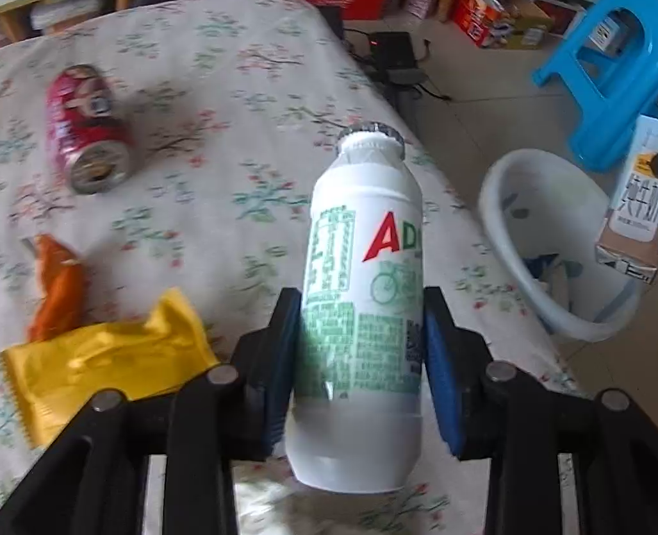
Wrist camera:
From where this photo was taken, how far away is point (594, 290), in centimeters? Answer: 34.1 cm from the camera.
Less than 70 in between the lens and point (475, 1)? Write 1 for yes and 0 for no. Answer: 1
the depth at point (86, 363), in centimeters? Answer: About 16.3 cm.
